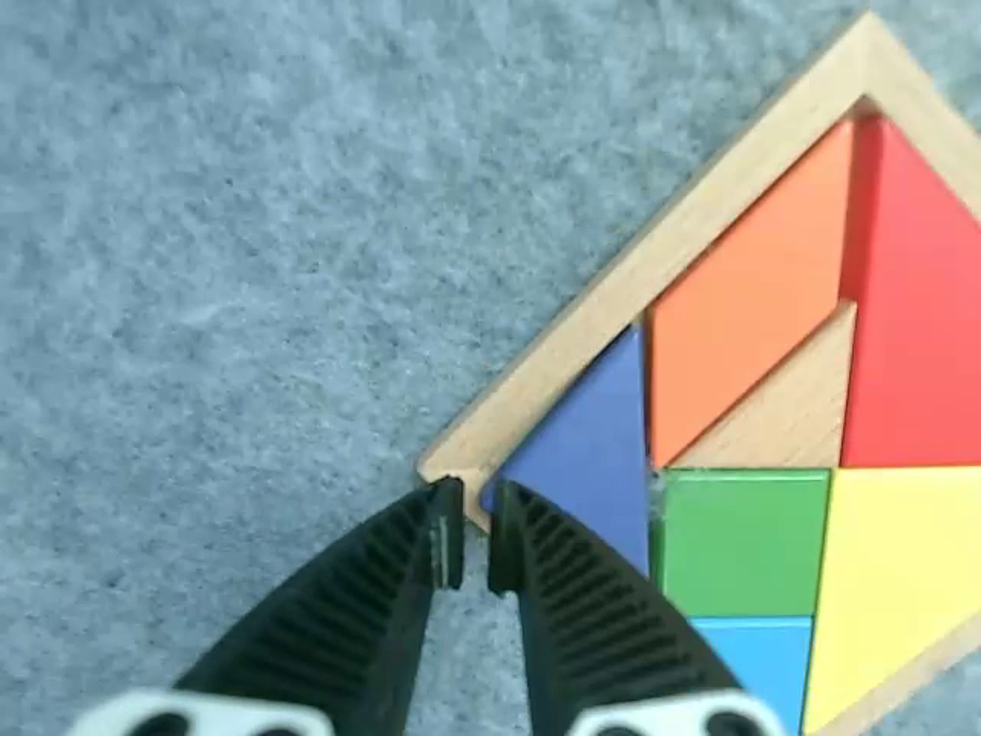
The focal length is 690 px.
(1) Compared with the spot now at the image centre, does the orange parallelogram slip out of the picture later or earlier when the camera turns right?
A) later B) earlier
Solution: A
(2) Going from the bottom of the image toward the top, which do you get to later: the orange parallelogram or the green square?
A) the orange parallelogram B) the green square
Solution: A
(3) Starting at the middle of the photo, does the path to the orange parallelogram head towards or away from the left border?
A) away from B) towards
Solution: A
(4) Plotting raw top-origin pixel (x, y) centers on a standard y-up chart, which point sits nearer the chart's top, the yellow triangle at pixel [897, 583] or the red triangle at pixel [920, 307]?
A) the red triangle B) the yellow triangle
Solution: B
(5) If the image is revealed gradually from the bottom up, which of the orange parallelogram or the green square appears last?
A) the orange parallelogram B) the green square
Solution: A
